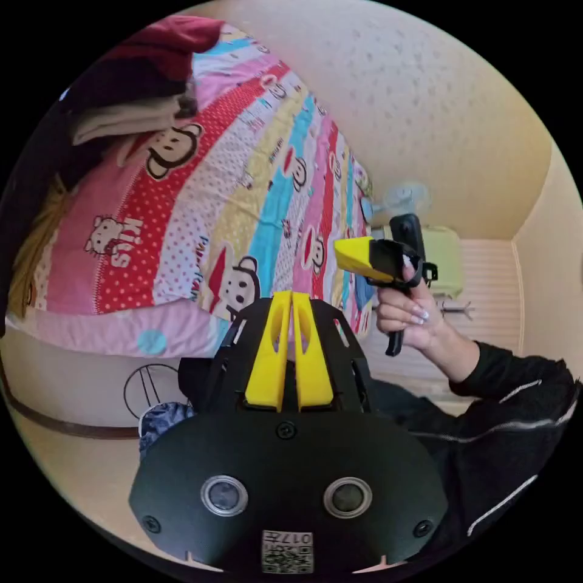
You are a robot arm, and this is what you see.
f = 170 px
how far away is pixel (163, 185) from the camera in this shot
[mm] 307 mm
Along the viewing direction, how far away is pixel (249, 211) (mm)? 531 mm
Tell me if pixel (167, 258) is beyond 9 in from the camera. Yes
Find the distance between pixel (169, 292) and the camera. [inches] 13.3 in
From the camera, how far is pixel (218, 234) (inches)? 17.9 in
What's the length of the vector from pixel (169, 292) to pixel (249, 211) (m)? 0.368 m
